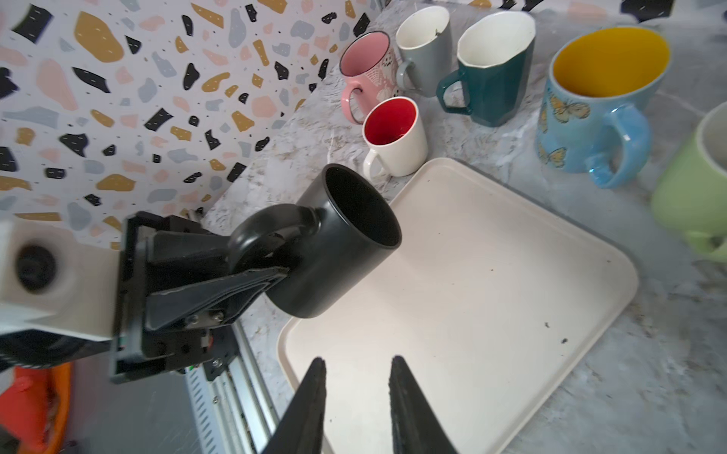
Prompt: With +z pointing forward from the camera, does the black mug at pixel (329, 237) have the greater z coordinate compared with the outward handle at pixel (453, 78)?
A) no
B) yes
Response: A

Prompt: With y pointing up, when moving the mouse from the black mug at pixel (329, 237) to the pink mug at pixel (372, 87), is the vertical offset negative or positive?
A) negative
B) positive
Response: B

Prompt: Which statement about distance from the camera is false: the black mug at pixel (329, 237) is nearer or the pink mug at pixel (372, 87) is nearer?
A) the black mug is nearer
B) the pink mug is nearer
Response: B

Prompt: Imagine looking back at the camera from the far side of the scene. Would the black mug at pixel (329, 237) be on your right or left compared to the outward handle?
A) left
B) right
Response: B

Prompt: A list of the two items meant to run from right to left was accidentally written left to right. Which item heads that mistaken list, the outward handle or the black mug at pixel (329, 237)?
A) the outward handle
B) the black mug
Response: B

